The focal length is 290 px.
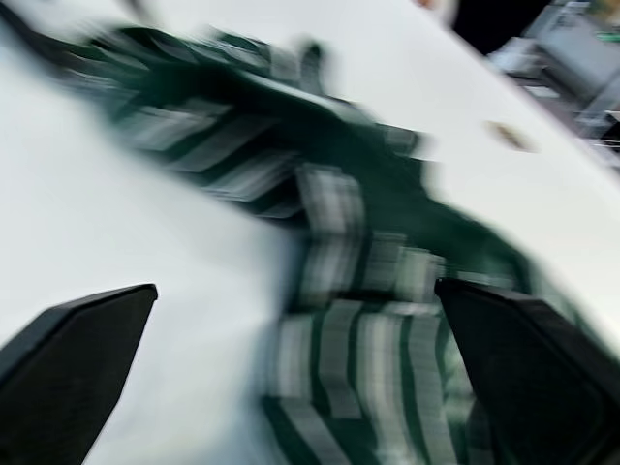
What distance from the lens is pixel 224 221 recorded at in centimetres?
16.8

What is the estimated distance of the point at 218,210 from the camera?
171 millimetres

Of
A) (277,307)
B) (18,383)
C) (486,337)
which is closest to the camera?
(18,383)

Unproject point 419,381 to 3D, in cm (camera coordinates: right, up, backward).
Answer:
(5.2, -5.9, -13.6)

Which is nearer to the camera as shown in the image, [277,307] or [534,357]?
[534,357]

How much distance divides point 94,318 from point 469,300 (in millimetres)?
97

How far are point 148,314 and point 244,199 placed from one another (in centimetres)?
9.9

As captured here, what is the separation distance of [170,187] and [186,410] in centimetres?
11.6

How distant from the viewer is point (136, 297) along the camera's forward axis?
8.7cm

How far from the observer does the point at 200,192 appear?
17.3 centimetres

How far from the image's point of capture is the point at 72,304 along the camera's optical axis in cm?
6.9

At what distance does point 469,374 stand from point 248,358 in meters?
0.09

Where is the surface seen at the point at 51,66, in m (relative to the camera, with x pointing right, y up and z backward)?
(-0.160, 0.117, -0.181)

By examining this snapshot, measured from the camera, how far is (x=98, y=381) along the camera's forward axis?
0.236 feet

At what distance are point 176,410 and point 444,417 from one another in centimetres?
11.4

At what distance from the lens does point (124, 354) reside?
83mm

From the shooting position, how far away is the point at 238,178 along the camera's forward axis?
179 mm

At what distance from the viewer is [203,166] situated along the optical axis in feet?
0.58

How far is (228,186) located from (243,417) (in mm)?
123

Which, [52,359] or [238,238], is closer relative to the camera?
[52,359]

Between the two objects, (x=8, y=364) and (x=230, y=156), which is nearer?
(x=8, y=364)

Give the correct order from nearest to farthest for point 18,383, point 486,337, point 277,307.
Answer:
1. point 18,383
2. point 486,337
3. point 277,307

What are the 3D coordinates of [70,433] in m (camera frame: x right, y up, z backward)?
(-0.052, -0.039, -0.063)
